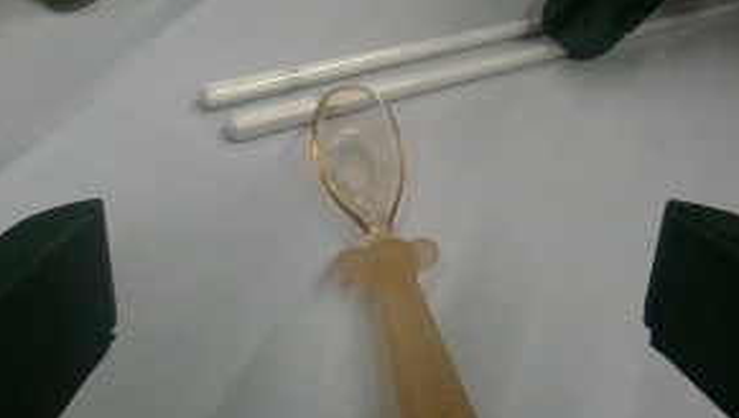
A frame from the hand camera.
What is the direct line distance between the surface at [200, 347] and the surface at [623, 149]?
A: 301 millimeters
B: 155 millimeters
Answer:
B: 155 millimeters
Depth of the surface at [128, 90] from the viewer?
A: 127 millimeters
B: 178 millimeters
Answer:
B: 178 millimeters
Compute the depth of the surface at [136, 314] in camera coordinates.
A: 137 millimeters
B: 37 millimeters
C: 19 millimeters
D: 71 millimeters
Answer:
A: 137 millimeters
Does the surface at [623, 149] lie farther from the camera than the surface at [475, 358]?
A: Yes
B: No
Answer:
A: Yes
